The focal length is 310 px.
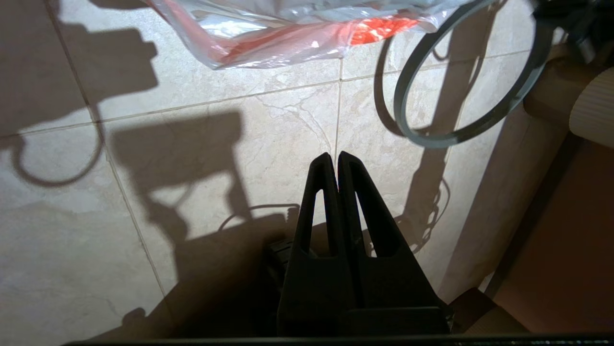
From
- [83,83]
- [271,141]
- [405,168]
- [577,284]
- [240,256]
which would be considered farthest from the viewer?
[577,284]

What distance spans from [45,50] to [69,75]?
26 mm

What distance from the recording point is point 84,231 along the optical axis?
0.38 metres

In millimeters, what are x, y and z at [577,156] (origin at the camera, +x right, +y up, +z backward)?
(811, 61, -921)

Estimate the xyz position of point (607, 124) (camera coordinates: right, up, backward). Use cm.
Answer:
(57.7, 10.0, -59.1)

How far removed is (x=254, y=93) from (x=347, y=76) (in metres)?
0.14

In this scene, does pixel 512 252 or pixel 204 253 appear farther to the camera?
pixel 512 252

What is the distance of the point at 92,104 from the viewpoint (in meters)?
0.32

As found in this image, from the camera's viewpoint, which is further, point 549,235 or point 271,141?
point 549,235

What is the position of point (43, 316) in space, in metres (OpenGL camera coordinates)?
(-0.349, -0.186, -0.415)

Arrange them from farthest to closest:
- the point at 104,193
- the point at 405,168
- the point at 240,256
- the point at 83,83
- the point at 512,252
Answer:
the point at 512,252, the point at 405,168, the point at 240,256, the point at 104,193, the point at 83,83

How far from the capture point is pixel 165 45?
327 millimetres

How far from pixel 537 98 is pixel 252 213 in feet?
2.20

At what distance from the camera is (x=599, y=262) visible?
922mm

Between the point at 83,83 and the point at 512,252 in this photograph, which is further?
the point at 512,252

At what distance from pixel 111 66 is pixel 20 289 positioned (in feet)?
0.99

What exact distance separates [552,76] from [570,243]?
2.024ft

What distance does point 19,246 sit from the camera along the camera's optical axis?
35.9 centimetres

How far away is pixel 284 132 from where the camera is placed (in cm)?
44.6

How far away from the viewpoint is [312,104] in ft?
1.46

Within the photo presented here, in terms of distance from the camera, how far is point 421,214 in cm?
74.2

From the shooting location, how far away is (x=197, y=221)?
452mm

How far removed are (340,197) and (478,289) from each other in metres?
1.32
